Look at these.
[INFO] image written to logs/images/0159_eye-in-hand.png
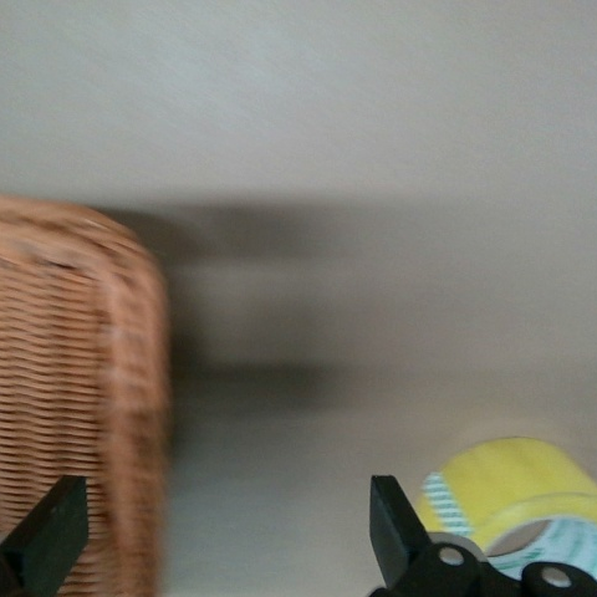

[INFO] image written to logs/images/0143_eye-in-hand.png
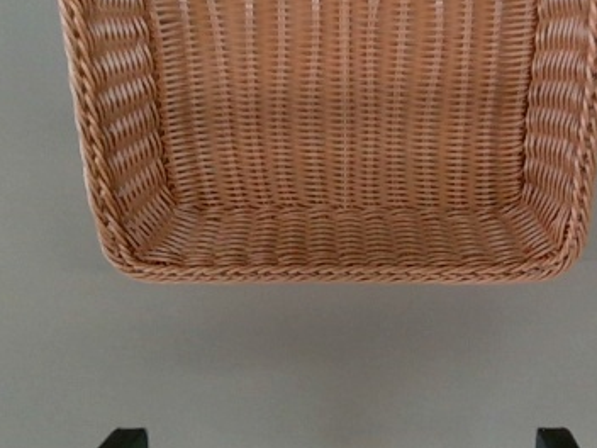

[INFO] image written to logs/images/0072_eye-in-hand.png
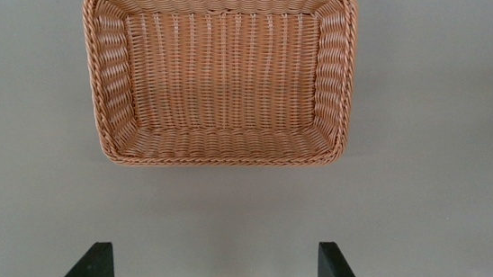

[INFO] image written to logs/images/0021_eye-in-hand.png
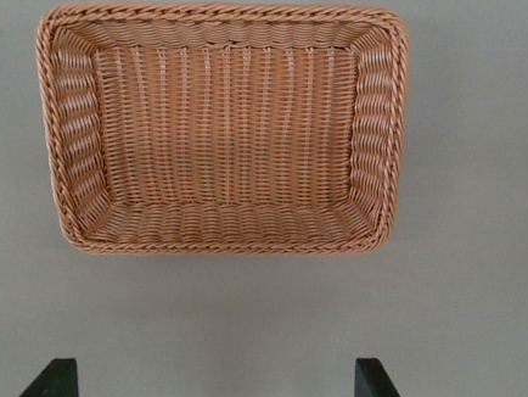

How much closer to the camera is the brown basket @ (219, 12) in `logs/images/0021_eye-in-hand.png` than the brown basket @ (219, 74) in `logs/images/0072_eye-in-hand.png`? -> 0.090 metres
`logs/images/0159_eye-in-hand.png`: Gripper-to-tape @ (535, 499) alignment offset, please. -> right 0.150 metres; down 0.044 metres
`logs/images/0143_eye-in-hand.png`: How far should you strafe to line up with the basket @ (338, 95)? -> left 0.025 metres
